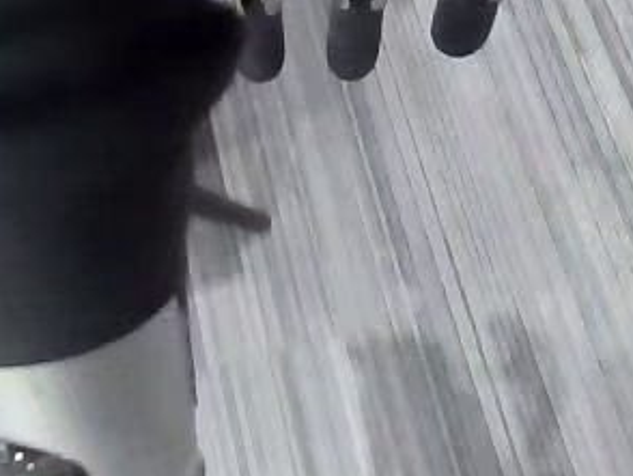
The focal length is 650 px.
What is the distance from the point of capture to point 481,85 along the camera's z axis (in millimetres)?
700

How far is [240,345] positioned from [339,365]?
0.381 ft

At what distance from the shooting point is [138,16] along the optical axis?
0.05 metres

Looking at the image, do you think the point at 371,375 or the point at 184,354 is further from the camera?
the point at 371,375

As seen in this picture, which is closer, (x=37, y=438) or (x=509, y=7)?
(x=37, y=438)

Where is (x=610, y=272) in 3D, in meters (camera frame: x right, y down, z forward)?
(0.263, 0.031, 0.617)

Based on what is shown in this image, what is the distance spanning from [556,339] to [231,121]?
0.44 m

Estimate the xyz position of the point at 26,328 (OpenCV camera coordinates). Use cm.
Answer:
(-2.8, 0.9, 6.0)

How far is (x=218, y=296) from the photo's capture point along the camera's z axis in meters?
0.74

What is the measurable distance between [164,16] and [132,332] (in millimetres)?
32

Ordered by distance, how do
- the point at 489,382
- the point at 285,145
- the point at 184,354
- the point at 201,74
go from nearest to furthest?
1. the point at 201,74
2. the point at 184,354
3. the point at 489,382
4. the point at 285,145

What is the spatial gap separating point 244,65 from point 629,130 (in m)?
0.59

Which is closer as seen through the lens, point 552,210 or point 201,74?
point 201,74

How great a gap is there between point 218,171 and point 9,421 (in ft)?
2.39

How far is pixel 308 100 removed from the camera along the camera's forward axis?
764mm

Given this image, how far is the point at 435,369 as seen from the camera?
644 millimetres

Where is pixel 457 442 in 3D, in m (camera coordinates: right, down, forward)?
(0.129, 0.190, 0.624)

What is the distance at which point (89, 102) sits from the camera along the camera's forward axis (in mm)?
51

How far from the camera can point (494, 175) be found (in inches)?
26.48

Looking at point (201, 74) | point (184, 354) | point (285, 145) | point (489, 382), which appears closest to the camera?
point (201, 74)

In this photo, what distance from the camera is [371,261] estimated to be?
691 mm

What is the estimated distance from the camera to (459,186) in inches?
26.81

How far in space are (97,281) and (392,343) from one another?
24.43 inches
